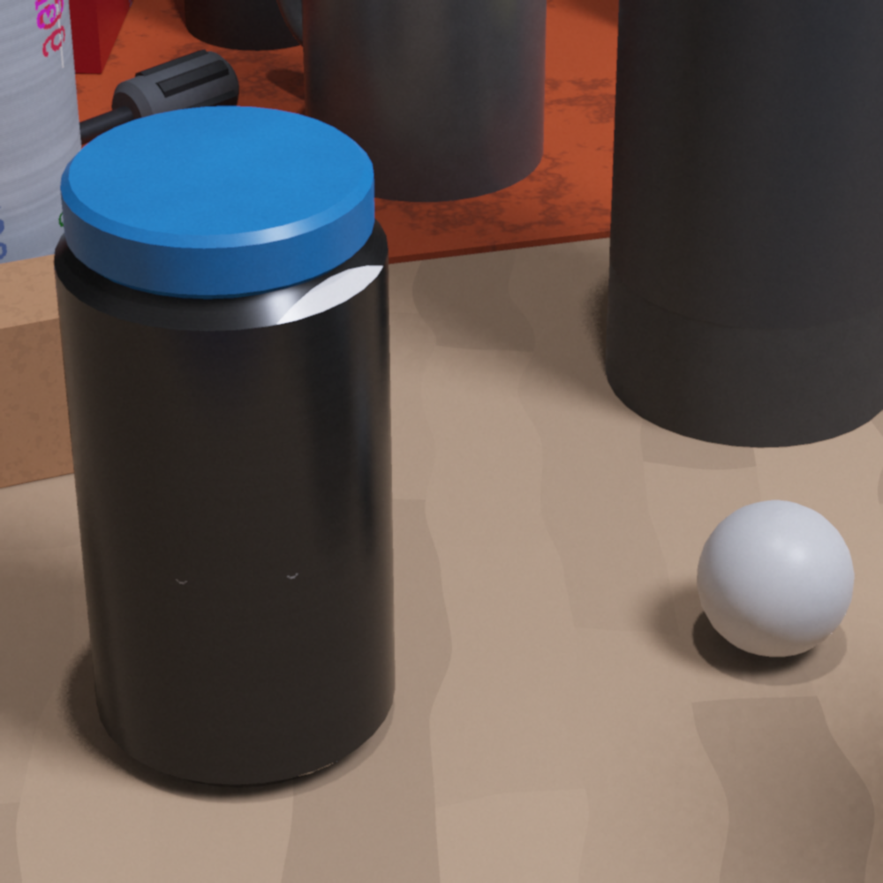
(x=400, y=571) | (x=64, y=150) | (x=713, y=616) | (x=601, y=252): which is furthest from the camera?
(x=601, y=252)

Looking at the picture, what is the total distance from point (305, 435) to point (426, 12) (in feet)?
1.016

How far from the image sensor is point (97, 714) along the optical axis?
2.017 ft

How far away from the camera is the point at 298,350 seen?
525 mm

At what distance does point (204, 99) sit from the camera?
88.6 centimetres

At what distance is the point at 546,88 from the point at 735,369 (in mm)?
254

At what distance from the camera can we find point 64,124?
0.724 metres

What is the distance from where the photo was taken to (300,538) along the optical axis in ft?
1.806

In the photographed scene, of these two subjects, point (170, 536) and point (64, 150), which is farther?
point (64, 150)

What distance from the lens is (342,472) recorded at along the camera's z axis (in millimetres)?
550

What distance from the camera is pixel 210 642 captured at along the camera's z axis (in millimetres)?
561

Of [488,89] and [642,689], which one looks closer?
[642,689]

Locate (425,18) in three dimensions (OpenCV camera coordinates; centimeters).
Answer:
(-0.5, -13.9, 81.4)

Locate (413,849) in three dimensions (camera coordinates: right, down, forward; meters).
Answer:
(-0.006, 0.095, 0.572)

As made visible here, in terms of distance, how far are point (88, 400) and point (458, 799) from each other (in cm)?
13.3

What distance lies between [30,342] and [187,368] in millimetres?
170

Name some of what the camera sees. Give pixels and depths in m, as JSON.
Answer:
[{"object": "jar", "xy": [230, 440], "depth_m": 0.532}]

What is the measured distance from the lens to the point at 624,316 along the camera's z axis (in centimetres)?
72.6
